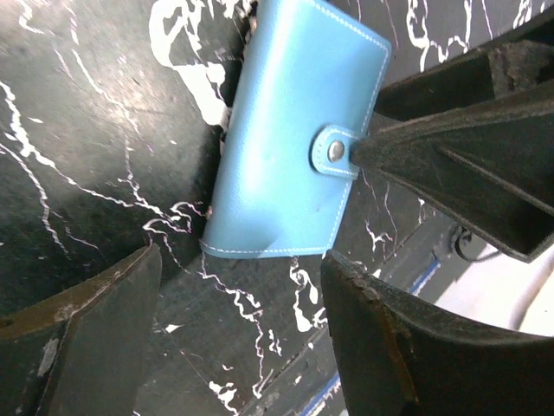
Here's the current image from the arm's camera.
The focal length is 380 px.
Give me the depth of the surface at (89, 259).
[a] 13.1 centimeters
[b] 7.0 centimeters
a

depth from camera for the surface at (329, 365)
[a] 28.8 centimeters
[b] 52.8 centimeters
a

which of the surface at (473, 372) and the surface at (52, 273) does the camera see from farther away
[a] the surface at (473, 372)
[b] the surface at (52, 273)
b

